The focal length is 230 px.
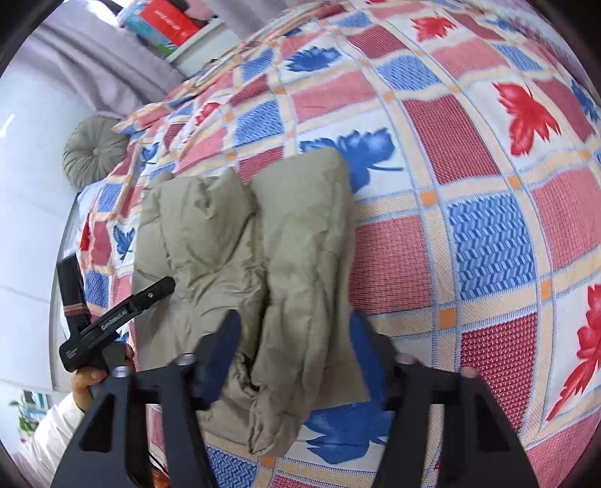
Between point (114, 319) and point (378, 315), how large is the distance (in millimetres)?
259

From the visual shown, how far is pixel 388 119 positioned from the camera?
0.240 meters

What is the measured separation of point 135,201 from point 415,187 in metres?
0.598

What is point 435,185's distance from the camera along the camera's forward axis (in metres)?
0.195

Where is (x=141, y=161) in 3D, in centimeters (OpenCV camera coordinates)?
(-45.2, -27.6, 52.8)

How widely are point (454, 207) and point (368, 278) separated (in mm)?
112

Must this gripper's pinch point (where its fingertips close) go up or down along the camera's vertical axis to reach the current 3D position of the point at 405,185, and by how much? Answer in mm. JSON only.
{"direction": "up", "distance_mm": 109}

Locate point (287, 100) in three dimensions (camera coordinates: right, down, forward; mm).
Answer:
(-11, -268, 334)

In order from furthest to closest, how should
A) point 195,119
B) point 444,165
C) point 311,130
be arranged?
point 195,119
point 311,130
point 444,165

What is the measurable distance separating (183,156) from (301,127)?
0.903 feet

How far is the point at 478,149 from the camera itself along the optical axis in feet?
0.580

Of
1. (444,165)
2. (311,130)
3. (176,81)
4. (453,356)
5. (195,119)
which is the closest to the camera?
(453,356)

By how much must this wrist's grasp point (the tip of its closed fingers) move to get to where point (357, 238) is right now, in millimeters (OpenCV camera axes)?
(61, -53, 91)

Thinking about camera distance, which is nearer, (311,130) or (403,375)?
(403,375)

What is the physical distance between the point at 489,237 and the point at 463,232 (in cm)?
2.8

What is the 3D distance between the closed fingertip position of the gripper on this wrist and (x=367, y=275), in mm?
103

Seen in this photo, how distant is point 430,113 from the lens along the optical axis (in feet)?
0.697

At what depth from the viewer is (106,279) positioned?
485 millimetres

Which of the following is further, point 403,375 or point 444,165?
point 444,165

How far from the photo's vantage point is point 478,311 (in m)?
0.146

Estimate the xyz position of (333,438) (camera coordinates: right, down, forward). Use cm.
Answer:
(3.7, 17.3, 16.6)

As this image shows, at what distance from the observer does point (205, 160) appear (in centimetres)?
38.3

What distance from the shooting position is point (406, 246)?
194 millimetres

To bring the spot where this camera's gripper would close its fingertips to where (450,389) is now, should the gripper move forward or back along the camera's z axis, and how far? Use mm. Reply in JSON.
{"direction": "back", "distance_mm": 72}

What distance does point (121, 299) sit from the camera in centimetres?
41.7

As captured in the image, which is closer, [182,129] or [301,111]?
[301,111]

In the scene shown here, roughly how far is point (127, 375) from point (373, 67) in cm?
45.4
